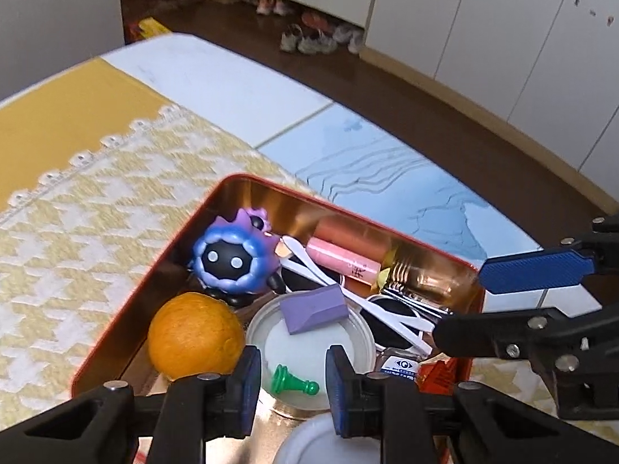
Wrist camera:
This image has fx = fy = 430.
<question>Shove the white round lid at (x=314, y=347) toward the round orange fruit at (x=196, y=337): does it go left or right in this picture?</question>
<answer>left</answer>
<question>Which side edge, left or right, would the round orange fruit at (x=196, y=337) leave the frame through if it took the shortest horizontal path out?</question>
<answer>left</answer>
